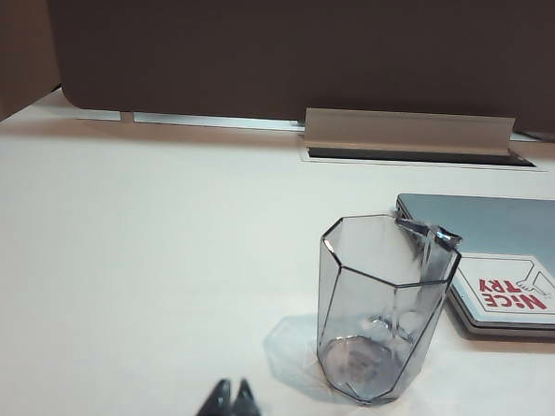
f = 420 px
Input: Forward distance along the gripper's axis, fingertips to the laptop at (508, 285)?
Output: About 23.3 centimetres.
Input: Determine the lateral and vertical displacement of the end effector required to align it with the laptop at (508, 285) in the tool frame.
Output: Move 20.7 centimetres right and 14.3 centimetres down.
